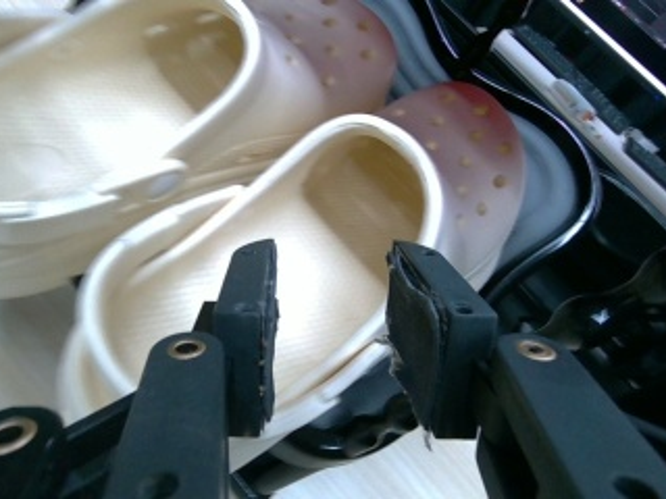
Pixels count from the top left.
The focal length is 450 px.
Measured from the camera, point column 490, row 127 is 23.9 cm away.
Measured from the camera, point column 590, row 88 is 139.0 cm away.
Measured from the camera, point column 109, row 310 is 13.9 cm away.
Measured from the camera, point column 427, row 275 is 8.9 cm away.
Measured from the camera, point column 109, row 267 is 13.6 cm away.
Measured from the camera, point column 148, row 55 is 20.3 cm away.
